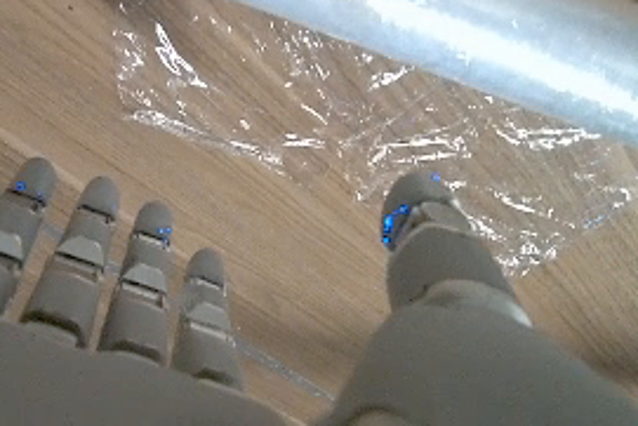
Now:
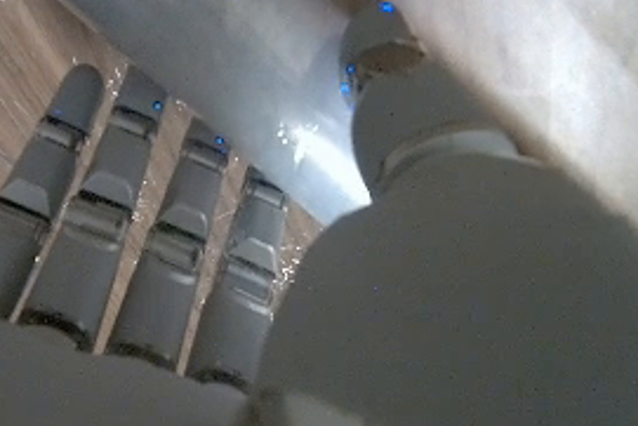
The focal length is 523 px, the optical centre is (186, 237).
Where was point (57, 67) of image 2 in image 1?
[246, 48]
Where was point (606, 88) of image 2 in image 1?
out of view
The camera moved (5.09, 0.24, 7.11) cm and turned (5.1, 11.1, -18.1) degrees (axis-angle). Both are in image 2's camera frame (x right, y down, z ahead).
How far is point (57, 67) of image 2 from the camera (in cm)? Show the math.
Match in image 1: (246, 48)
Lens distortion: small, but non-square pixels can throw off triangulation
Depth ≈ 20.2 cm
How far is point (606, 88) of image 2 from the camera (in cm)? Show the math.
Match in image 1: out of view, so can't triangulate
Depth ≈ 14.2 cm
